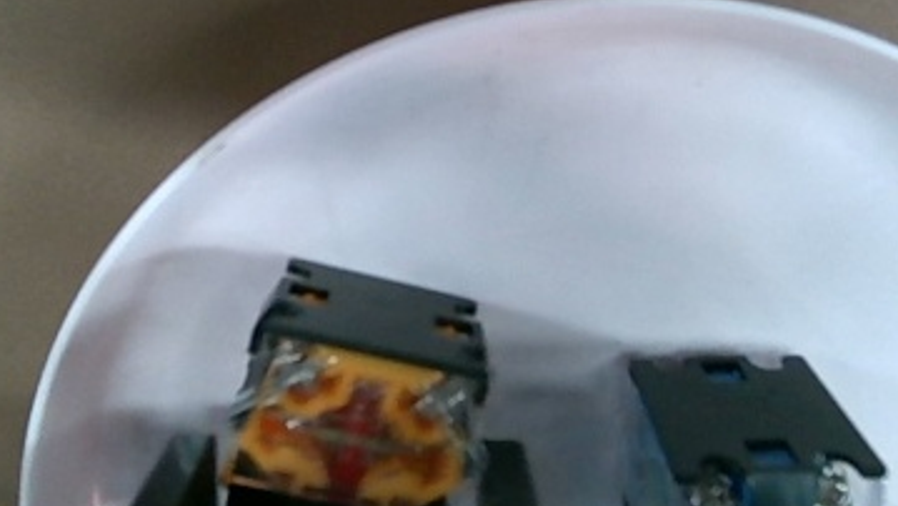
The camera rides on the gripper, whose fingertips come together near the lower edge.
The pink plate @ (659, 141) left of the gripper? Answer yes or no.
No.
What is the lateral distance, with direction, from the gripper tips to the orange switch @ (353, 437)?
Right: 0.1 inches.
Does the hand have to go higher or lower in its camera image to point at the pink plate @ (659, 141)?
Up.
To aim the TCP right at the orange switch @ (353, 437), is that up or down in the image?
Up.
